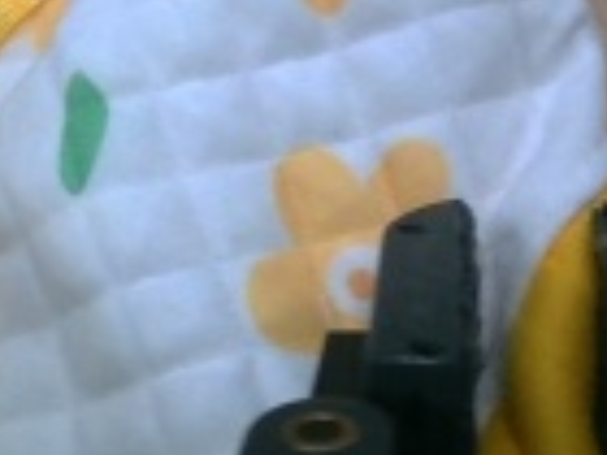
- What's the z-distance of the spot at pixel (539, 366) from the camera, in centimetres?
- about 8.4 cm
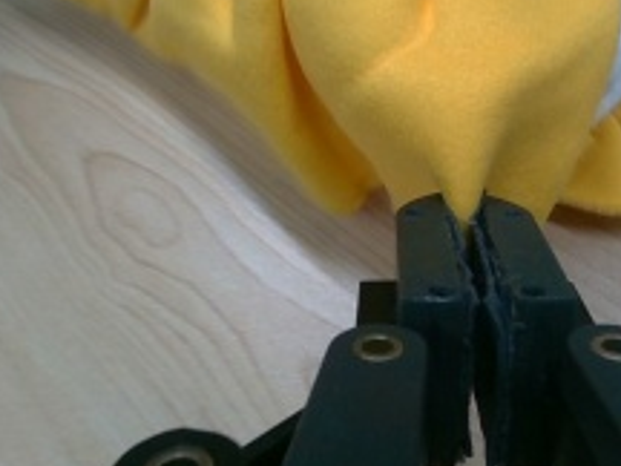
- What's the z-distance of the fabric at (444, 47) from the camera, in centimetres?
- about 10.0 cm
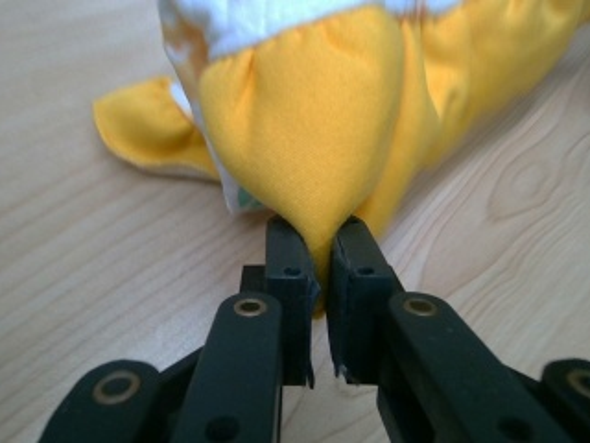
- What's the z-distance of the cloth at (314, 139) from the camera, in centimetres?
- about 8.9 cm
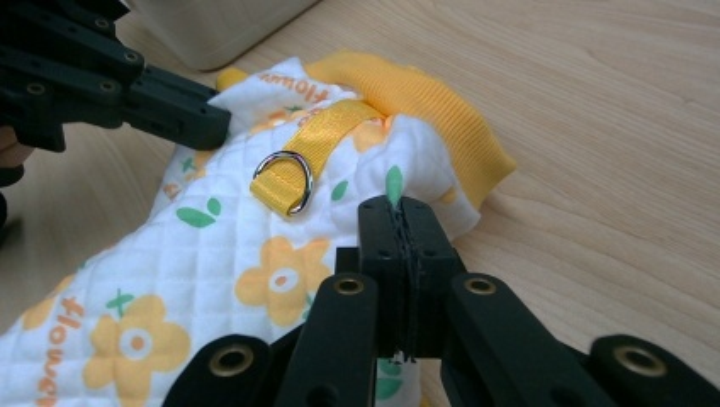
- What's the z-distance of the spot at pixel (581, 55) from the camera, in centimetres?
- about 21.1 cm
